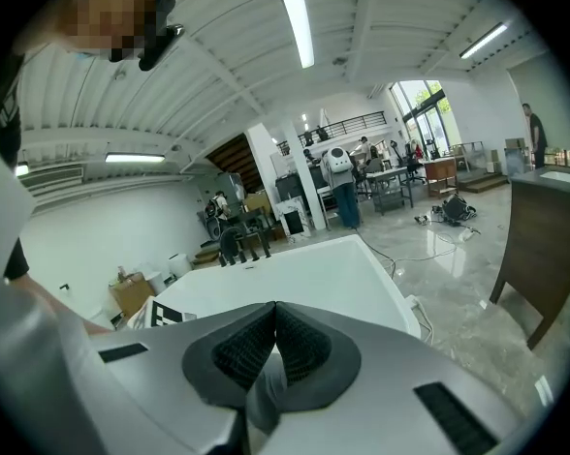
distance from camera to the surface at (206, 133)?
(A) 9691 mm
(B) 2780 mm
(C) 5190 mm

B

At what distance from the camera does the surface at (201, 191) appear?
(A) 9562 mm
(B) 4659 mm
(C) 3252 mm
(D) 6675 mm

B

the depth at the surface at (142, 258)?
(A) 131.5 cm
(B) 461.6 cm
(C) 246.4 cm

C

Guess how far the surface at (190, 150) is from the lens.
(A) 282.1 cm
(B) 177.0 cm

A

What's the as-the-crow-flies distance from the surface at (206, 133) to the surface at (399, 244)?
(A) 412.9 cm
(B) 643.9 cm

A

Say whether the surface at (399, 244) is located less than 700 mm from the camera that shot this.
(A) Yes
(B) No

B

